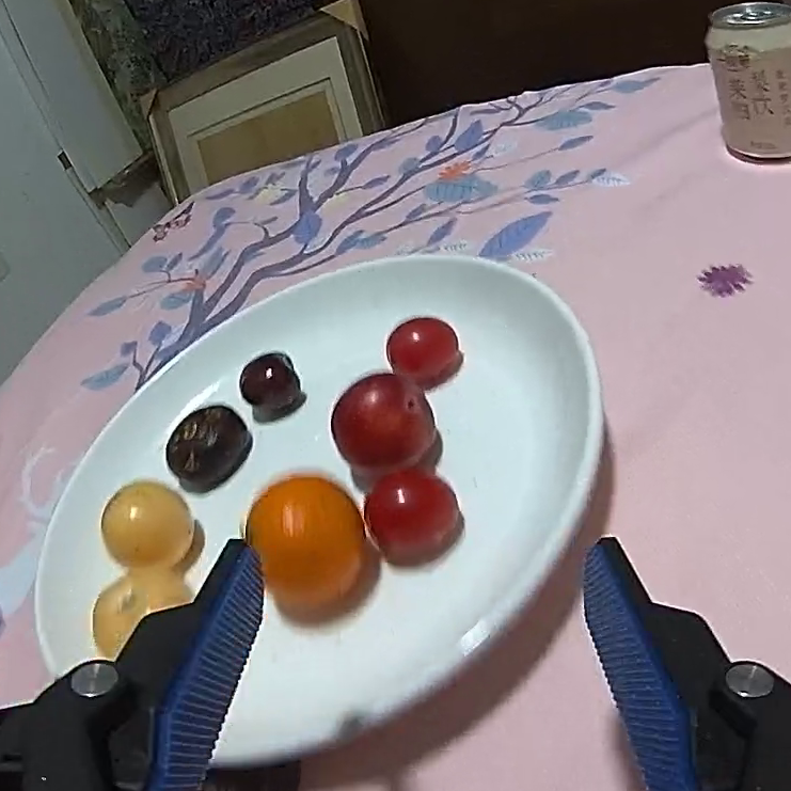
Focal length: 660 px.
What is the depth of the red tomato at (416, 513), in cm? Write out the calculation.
True size: about 3.1 cm
Opposite edges: (368, 530), (456, 501)
Size in the image = sqrt((456 - 368)^2 + (530 - 501)^2) = 93 px
Distance = focal length * true size / size in the image = 660 * 3.1 / 93 = 22.0 cm
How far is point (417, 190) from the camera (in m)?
0.48
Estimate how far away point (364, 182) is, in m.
0.54
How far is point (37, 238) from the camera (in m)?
1.32
